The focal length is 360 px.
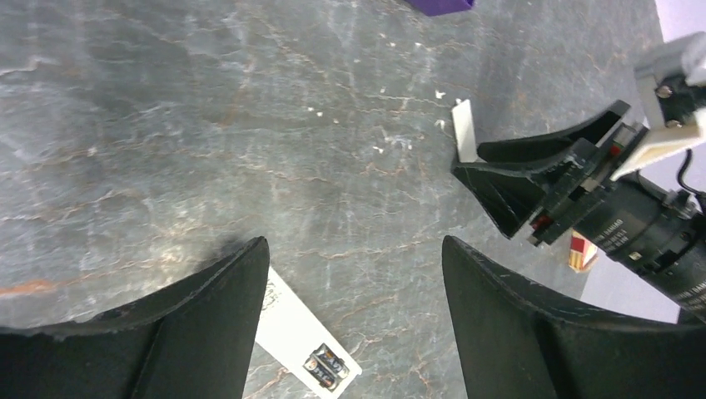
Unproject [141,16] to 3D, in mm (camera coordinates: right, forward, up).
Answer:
(-97, 159, 82)

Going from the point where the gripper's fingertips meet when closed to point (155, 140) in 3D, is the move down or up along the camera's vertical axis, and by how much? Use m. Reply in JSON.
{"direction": "up", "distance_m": 0.048}

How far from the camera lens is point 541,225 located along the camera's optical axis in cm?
28.1

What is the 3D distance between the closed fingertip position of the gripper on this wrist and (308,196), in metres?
0.096

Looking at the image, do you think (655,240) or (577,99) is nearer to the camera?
(655,240)

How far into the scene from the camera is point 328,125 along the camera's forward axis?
9.24 inches

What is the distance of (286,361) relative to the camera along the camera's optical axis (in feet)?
0.767

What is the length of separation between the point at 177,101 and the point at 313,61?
82mm

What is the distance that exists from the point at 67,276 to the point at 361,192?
176 millimetres

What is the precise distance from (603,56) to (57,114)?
60.2 centimetres

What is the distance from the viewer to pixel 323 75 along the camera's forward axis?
0.223 metres

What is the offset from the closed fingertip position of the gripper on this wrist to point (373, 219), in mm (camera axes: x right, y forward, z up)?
(13, 132, 3)

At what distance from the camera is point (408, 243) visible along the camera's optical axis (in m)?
0.316

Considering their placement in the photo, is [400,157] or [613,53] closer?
[400,157]

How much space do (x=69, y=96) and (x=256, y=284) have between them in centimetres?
11.5

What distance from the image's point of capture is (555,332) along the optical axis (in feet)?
0.206

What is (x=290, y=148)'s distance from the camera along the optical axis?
0.724ft

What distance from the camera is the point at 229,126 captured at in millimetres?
195

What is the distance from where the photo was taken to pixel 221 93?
0.617 ft

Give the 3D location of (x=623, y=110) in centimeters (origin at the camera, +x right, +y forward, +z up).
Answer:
(18.3, 24.6, 6.2)

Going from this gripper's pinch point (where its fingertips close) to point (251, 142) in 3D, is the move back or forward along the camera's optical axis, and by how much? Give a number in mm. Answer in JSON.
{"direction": "forward", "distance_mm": 55}

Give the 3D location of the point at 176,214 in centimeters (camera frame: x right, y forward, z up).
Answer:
(-9.5, 18.8, -0.7)

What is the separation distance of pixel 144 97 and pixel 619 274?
82.3cm

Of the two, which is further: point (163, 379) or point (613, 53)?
point (613, 53)

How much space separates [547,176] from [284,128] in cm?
18.0

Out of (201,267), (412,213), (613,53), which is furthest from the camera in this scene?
(613,53)

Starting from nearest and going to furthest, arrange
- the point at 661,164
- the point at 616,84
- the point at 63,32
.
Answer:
the point at 63,32, the point at 616,84, the point at 661,164
